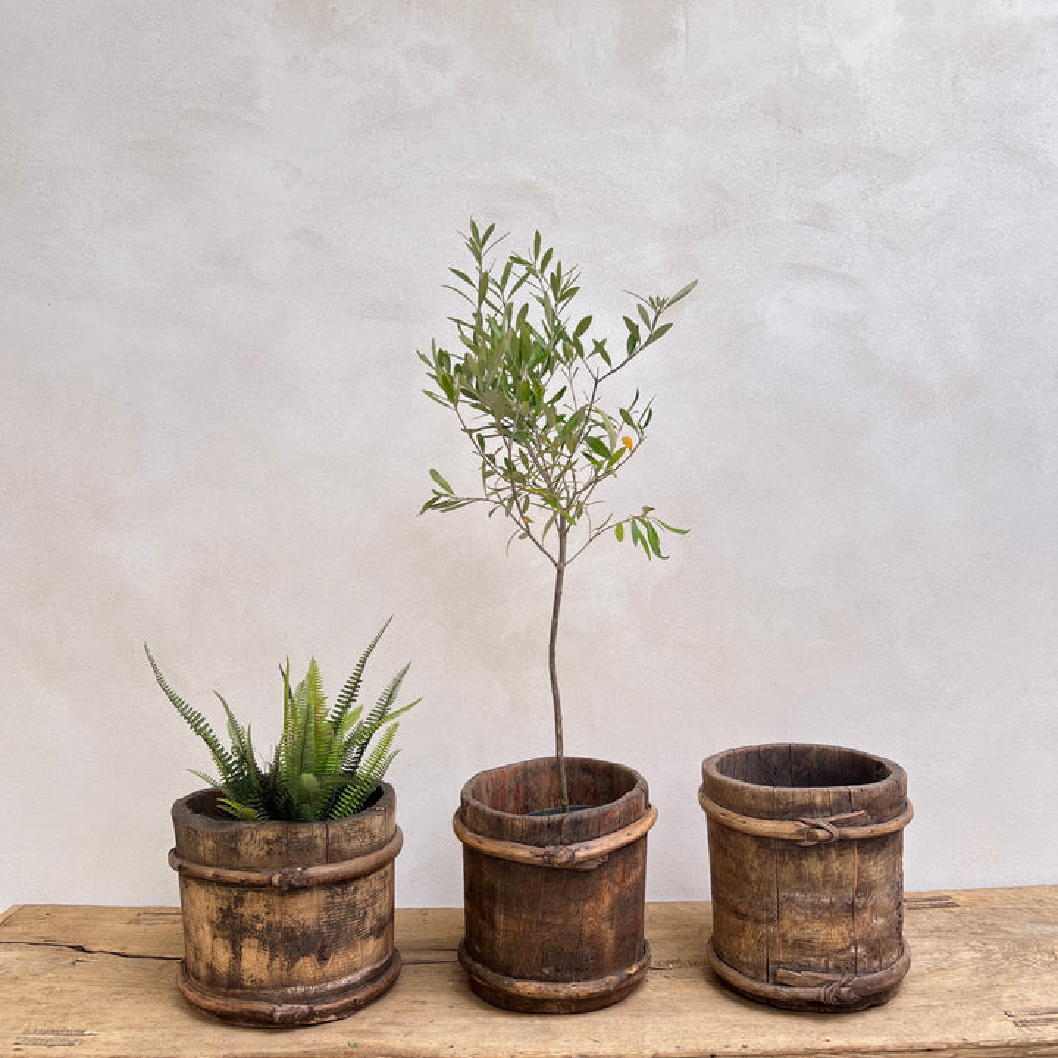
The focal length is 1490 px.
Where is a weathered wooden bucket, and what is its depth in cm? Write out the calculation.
Pixel: (807, 873)
Edges: (789, 744), (825, 1008)
Apparent size = sqrt((825 - 789)^2 + (1008 - 744)^2) = 266 px
Physical size: about 34.0 cm
Distance = focal length * physical size / apparent size = 1490 * 34.0 / 266 = 190.5 cm
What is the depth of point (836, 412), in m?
2.29
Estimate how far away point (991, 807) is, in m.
2.32
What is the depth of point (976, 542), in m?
2.30
